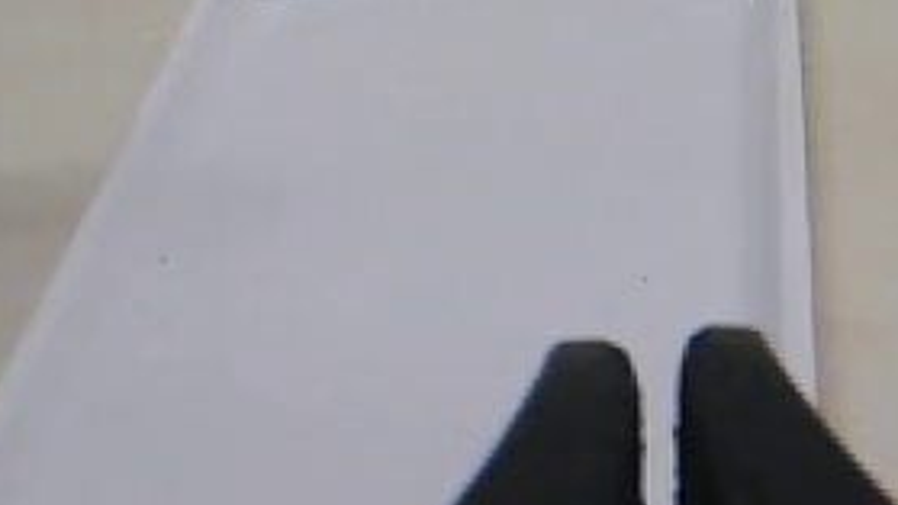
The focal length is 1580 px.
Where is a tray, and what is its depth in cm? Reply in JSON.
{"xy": [439, 210], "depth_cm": 43.4}
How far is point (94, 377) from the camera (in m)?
0.398
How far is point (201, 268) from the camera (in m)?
0.427
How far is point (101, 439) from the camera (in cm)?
38.2
